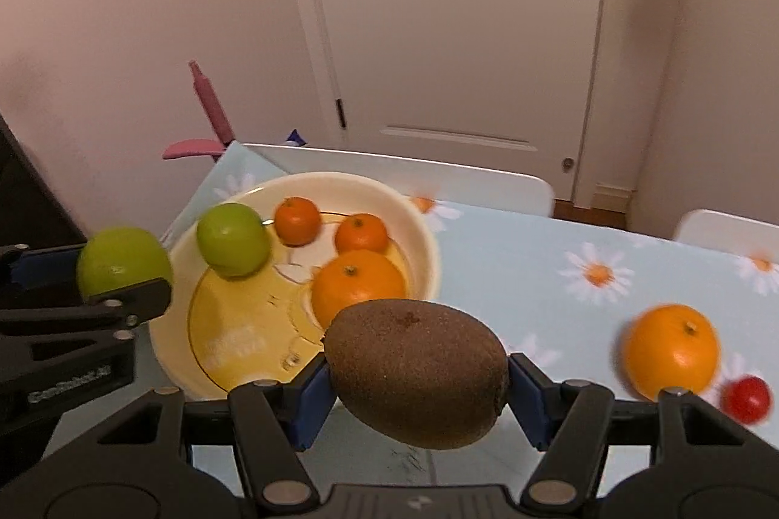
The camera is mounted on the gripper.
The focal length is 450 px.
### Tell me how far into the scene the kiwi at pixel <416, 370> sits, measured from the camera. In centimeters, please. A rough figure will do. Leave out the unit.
12

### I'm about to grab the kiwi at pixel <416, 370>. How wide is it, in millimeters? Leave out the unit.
52

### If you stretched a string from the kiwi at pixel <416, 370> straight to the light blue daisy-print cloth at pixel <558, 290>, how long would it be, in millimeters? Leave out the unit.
202

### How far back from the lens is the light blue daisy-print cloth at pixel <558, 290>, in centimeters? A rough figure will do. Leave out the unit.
30

